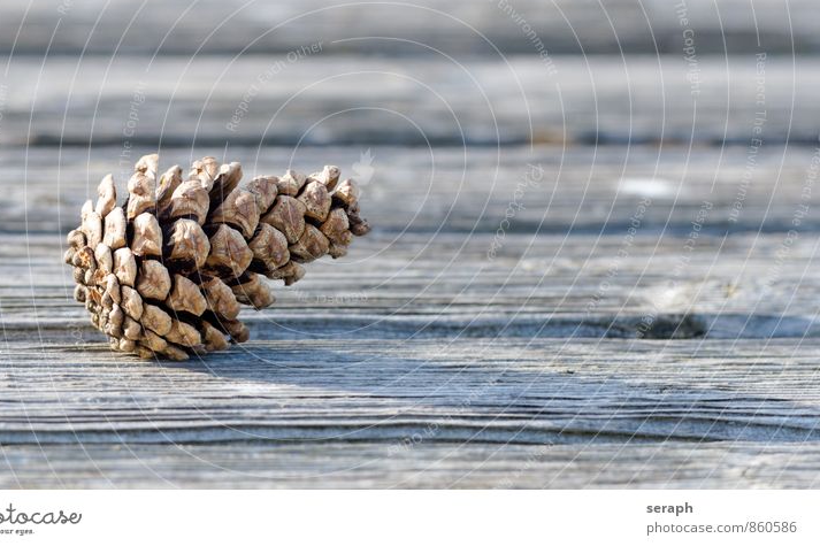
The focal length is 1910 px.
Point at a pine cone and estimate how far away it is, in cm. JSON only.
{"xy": [201, 251], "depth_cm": 33.2}
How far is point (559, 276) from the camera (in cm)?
39.9
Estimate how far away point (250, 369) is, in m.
0.334
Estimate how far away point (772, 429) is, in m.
0.317
